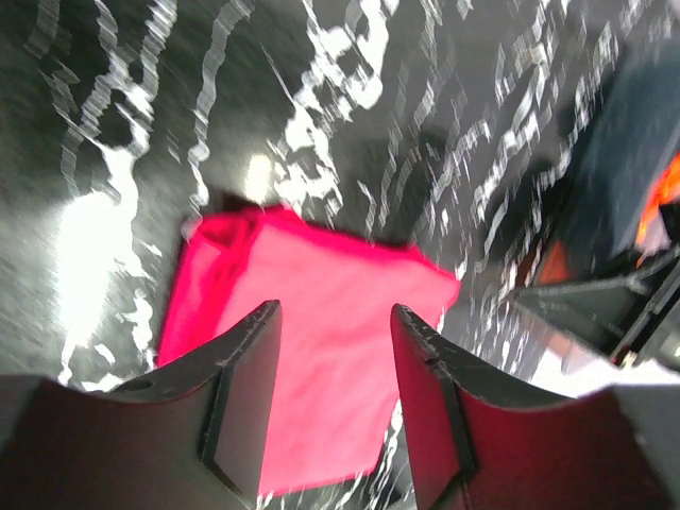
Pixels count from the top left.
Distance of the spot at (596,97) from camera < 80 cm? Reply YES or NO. YES
